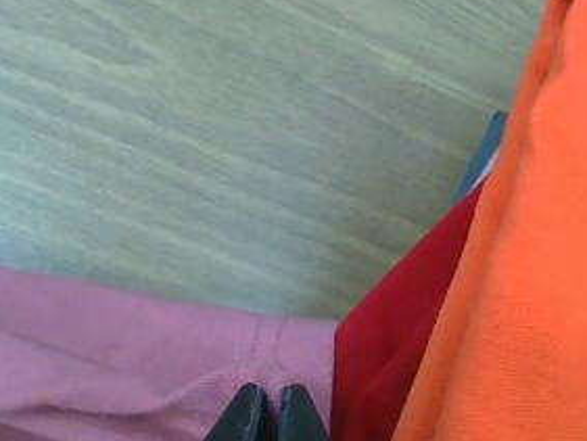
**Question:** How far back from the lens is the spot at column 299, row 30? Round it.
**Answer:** 10 inches

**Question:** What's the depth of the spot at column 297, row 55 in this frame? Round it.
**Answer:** 10 inches

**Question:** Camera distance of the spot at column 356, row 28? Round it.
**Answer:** 10 inches

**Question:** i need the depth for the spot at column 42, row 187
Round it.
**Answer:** 9 inches

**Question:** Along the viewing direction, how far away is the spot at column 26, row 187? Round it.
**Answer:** 9 inches

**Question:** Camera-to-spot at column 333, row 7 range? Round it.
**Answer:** 10 inches

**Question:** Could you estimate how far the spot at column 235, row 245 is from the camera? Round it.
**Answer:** 10 inches

